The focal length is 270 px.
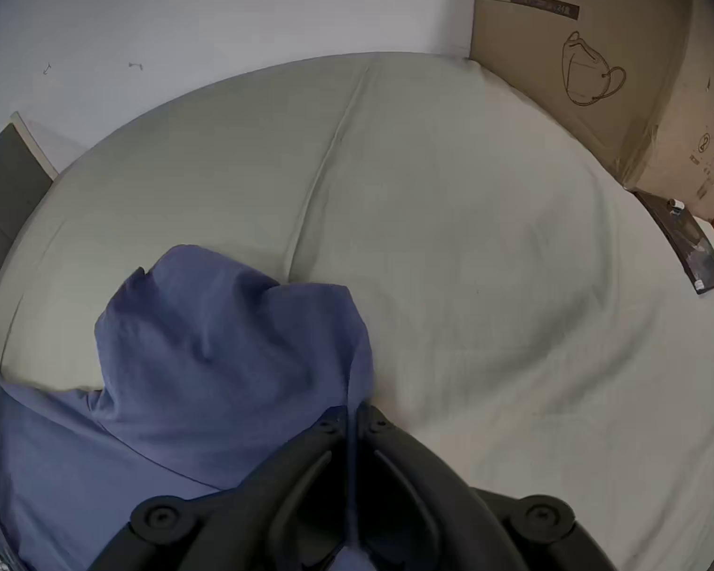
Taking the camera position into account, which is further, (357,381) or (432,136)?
(432,136)

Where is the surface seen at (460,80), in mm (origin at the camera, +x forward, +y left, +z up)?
(370, -188, 373)

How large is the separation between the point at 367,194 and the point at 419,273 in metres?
0.08

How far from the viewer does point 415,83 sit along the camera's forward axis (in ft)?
1.14

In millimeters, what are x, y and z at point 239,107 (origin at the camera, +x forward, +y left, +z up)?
(344, 185, 290)

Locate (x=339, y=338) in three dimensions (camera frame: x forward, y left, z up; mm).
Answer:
(134, 9, -27)

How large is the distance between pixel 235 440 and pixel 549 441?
0.541 ft

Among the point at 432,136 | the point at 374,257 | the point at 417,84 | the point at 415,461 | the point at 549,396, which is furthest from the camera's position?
the point at 417,84

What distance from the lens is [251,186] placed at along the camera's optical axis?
0.22 meters

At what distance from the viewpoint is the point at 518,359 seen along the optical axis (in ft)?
0.41

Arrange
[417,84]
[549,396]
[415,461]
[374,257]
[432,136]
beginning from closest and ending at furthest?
[415,461] < [549,396] < [374,257] < [432,136] < [417,84]

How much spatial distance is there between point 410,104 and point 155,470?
1.438 feet

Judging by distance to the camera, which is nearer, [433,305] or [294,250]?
[433,305]

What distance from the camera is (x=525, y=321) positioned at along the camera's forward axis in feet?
0.45

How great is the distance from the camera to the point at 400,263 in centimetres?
16.2

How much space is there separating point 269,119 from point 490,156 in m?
0.27

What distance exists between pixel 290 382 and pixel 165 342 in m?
0.09

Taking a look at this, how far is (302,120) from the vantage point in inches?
11.05

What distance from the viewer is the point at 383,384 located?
4.93 inches

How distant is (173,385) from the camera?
12.3cm

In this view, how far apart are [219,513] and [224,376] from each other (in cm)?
9.4

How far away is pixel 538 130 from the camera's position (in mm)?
270
